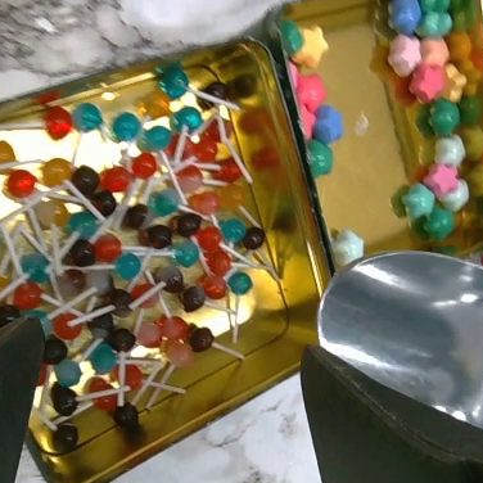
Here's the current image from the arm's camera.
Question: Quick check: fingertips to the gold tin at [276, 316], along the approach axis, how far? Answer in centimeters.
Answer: Looks like 11 cm.

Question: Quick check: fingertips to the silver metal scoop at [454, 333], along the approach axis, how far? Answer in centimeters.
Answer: Looks like 2 cm.

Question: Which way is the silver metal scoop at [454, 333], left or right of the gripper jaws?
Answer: From what I can see, right.

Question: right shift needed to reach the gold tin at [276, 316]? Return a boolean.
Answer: true

